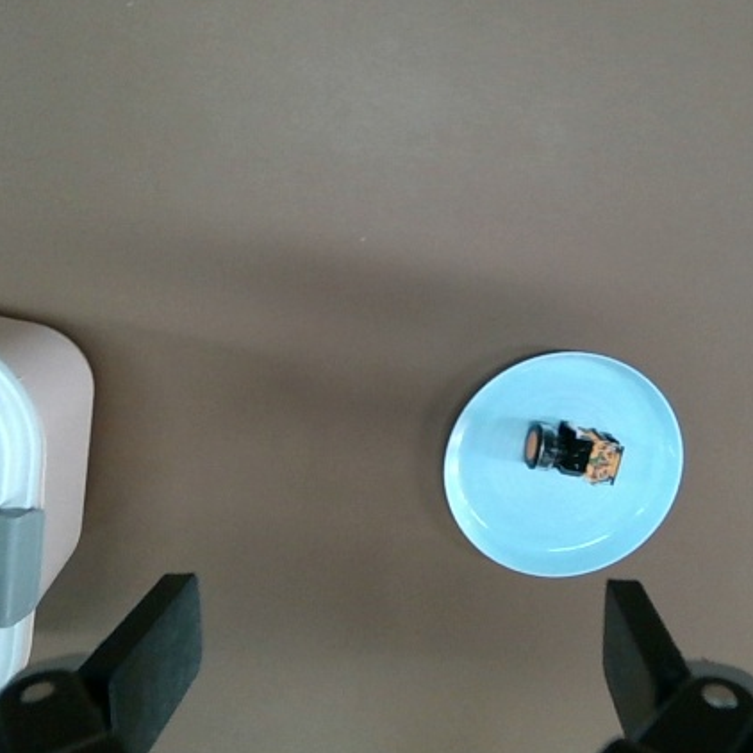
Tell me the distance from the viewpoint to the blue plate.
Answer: Around 553 mm.
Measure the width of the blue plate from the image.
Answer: Around 185 mm across.
